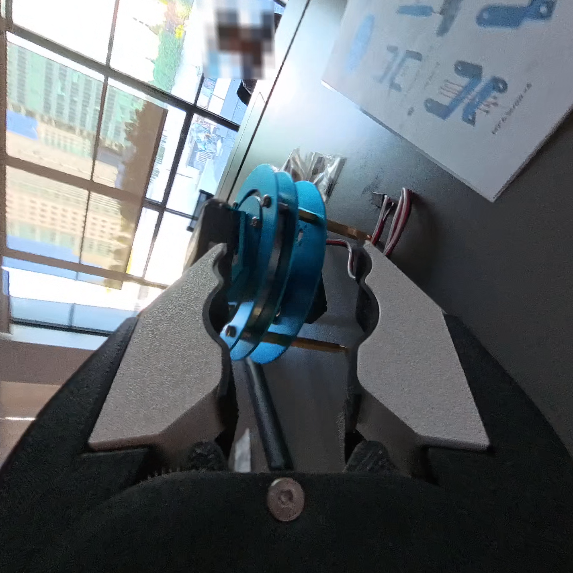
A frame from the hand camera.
**Let me know whether the grey table located at (536,263) is farther from the camera than 7 centimetres.**
Yes

**What's the length of the vector from the blue metal disc assembly located at (277,263) to the dark rod located at (265,410), in cm?**
15.6 centimetres

**Please give distance of the brass standoffs located at (310,342) from the grey table located at (536,263). In cm, please.**
11.7 centimetres

**Which of the brass standoffs located at (310,342) and the surface at (223,142) is at the greater distance from the camera?**
The surface at (223,142)

**Compare the depth of the surface at (540,318) and the blue metal disc assembly located at (277,263). Which is farther?**
The blue metal disc assembly located at (277,263)

**I'm trying to figure out if the dark rod located at (265,410) or the surface at (111,127) is closer to the camera. Which?**
The dark rod located at (265,410)

**So how far is the surface at (111,127) from the surface at (71,350), in cm?**
325.6 centimetres

